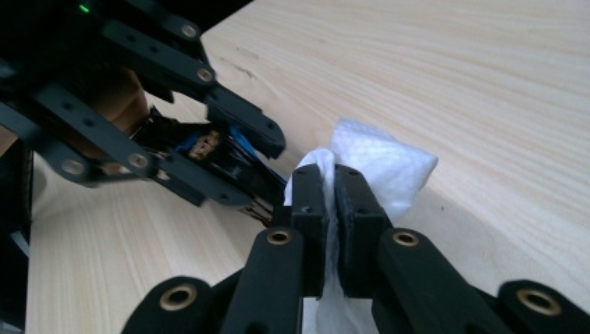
Work out how far the spot at pixel x=167, y=43 is from the camera's viewpoint. Answer in cm.
14.0 cm
I need to know if the spot at pixel x=391, y=102 is closer than 10 cm to the camera. True or false?
false
How far off is the spot at pixel x=71, y=221 from whoever took this picture? Answer in cm.
27.2 cm
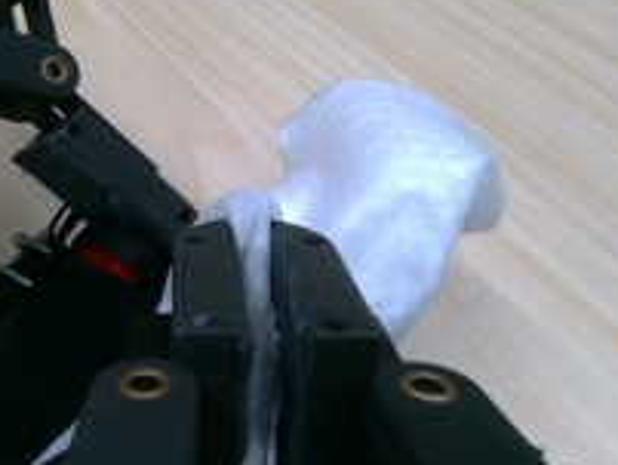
Work out how far the spot at pixel x=170, y=432 is from the camera's viewpoint. Answer in cm.
5.9 cm
I need to know if the spot at pixel x=44, y=13 is closer than 25 cm to the camera. True or false?
true
How far off is the spot at pixel x=1, y=315 from whoever took this picture? Answer in cm.
11.7 cm
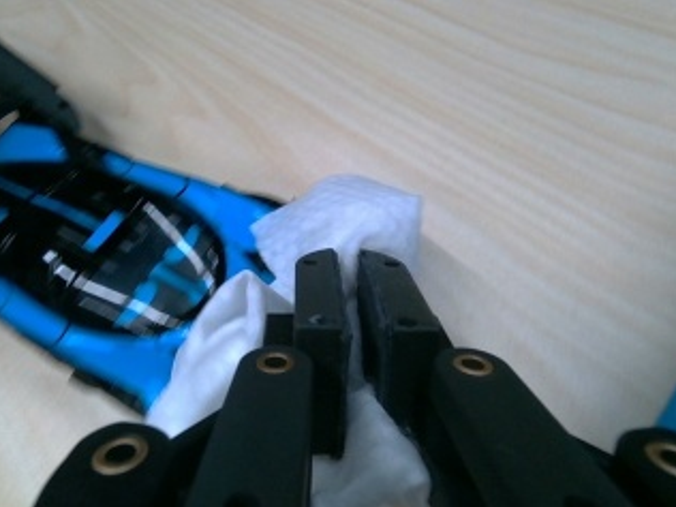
Work out how far the spot at pixel x=170, y=259 is from the camera's viewpoint. Answer in cm.
12.7 cm
I need to know if the spot at pixel x=668, y=313 is closer than 20 cm to the camera. True or false?
true
How far off is the spot at pixel x=653, y=416 from whoever took this picture? Answer in cm.
11.5 cm
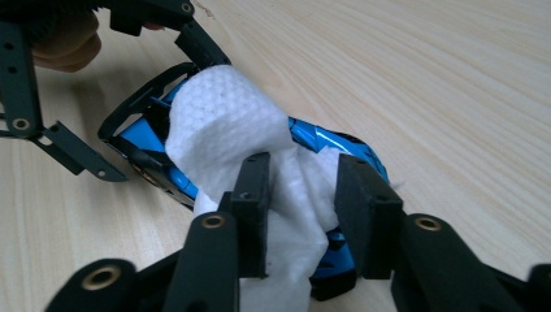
Work out how far the spot at pixel x=147, y=16 is from the camera's viewpoint. Answer in cm.
15.7 cm
I need to know if the spot at pixel x=263, y=241 is closer than 3 cm to the camera. True or false?
false
How far off is the spot at pixel x=124, y=77 from whoever took this picture? Answer in cm.
23.1 cm
